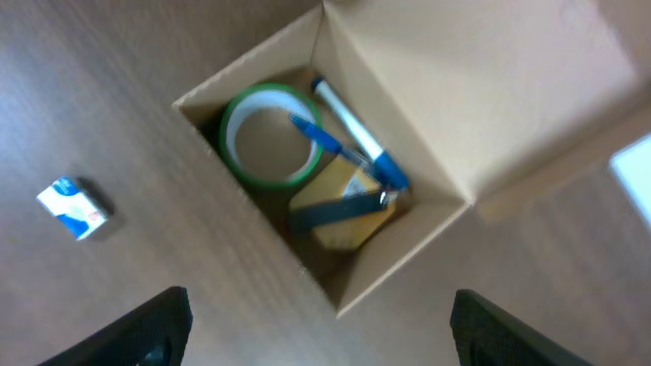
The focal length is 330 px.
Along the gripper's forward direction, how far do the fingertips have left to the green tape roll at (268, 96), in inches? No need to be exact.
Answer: Approximately 9 inches
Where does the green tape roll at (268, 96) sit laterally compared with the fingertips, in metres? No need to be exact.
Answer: 0.05 metres to the left
